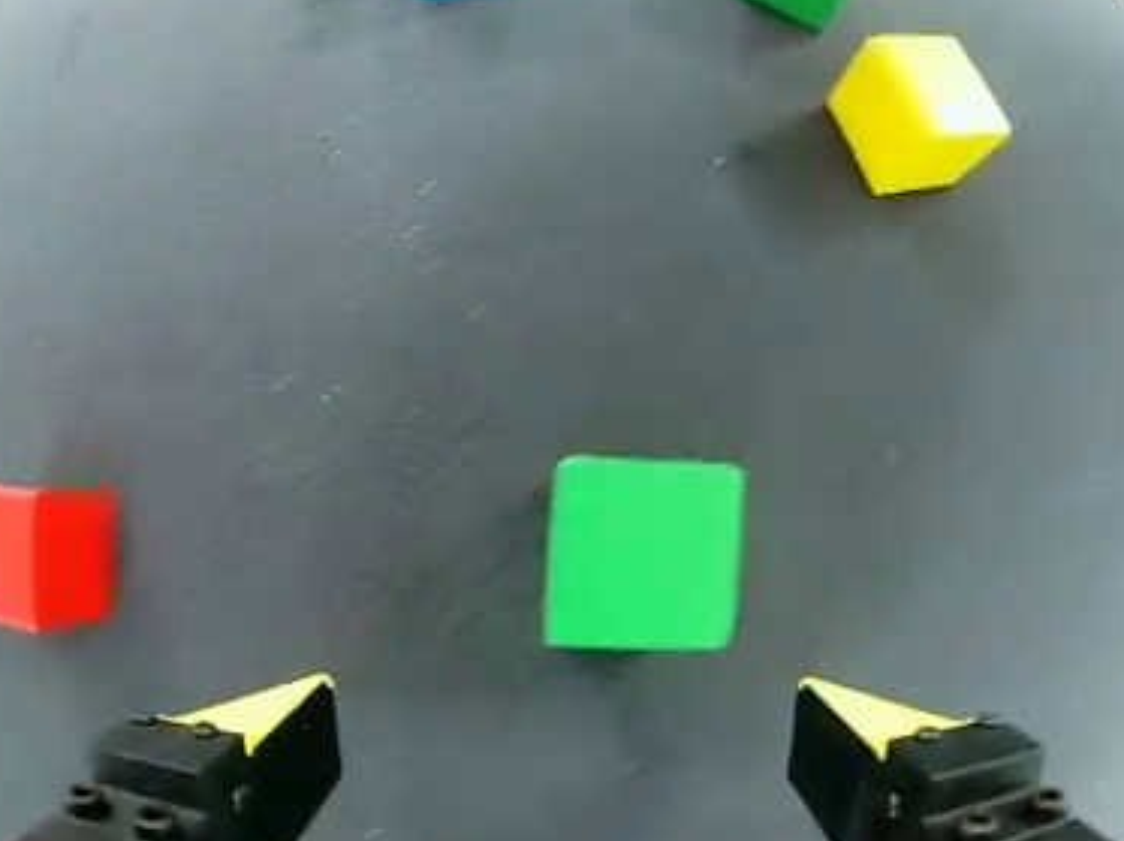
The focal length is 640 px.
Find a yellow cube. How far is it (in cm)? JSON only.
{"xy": [911, 103], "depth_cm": 11.0}
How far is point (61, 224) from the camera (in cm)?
13.4
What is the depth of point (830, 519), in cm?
12.9
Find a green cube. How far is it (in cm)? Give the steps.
Pixel: (643, 532)
Endpoints: (550, 550), (740, 560)
Size in the image = √((740 - 550)² + (560 - 550)²) = 190 px
Real size ≈ 3.1 cm
Distance = focal length × real size / size in the image = 640 × 3.1 / 190 = 10.4 cm
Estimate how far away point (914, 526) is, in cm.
13.0
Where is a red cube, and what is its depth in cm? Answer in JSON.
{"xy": [34, 547], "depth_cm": 9.7}
